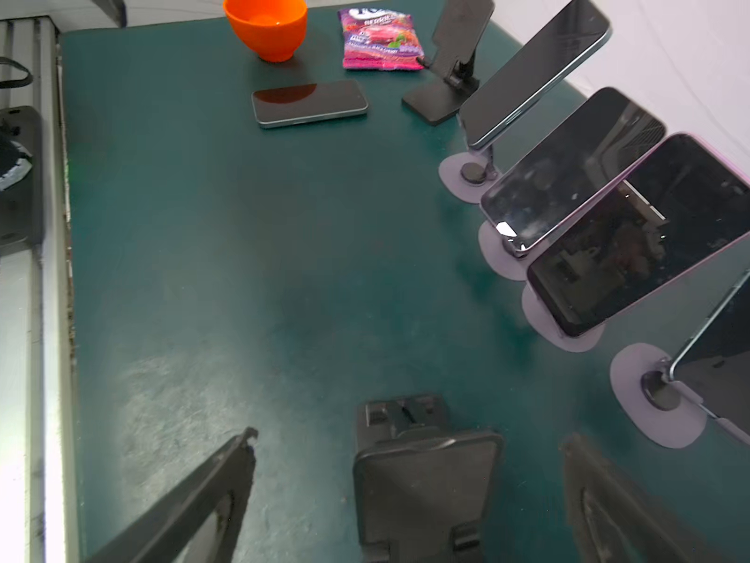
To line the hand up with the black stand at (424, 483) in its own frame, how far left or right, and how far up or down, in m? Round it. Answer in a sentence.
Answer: It's 0.01 m to the right and 0.05 m down in the gripper's frame.
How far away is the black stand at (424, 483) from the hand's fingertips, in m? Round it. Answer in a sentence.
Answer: The gap is 0.06 m.
